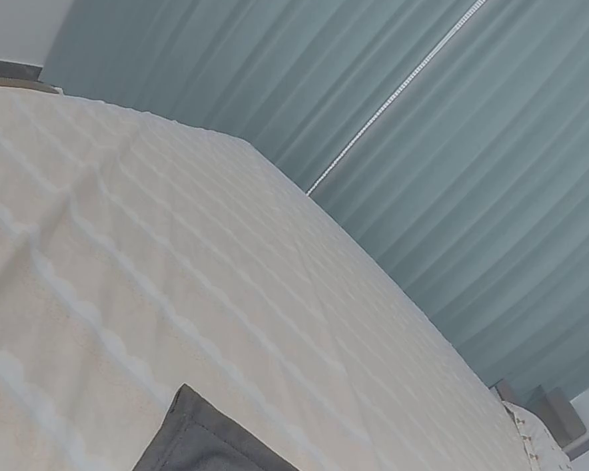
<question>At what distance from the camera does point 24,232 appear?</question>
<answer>around 0.23 meters</answer>
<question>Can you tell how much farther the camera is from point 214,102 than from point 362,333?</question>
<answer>around 0.96 meters</answer>
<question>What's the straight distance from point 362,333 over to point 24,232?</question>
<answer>around 0.53 meters</answer>
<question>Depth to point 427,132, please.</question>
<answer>around 1.43 meters</answer>
